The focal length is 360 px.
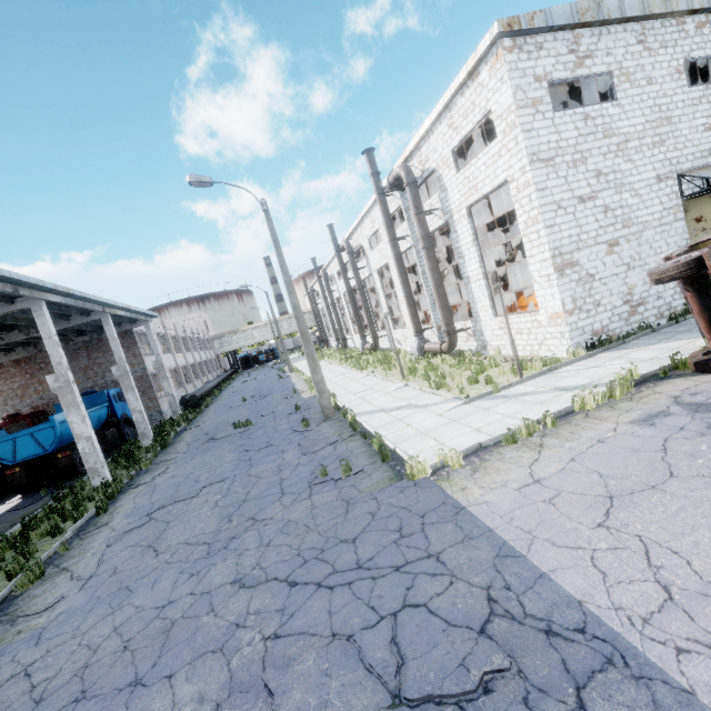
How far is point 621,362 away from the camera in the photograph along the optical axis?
1079cm

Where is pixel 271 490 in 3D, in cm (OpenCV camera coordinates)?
(-213, 343, 904)

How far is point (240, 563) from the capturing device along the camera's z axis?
6.29 m

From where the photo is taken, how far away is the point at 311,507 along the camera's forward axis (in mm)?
7566

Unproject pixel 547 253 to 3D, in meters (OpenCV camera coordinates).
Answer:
(6.74, -3.58, 12.51)

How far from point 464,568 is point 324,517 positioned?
122 inches

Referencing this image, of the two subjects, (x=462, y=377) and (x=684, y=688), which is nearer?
(x=684, y=688)

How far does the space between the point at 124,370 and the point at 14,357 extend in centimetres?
1156

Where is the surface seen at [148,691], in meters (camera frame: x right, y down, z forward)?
(-2.48, 4.02, 4.26)

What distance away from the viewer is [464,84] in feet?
45.1

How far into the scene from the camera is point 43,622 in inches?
247

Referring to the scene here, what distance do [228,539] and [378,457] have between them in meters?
3.87

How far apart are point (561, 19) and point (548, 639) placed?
1712 centimetres

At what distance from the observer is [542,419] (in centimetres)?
807

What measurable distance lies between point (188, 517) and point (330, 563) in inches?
202

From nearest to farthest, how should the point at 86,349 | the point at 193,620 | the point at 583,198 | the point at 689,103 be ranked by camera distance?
the point at 193,620 → the point at 583,198 → the point at 689,103 → the point at 86,349

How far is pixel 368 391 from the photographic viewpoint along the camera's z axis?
17.4 meters

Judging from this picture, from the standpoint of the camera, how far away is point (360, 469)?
332 inches

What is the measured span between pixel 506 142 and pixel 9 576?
19054 millimetres

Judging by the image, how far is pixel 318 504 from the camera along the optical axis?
24.8 feet

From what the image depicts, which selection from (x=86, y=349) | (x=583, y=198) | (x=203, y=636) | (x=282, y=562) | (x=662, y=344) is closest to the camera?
(x=203, y=636)

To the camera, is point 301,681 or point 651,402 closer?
point 301,681

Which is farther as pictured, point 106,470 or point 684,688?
point 106,470
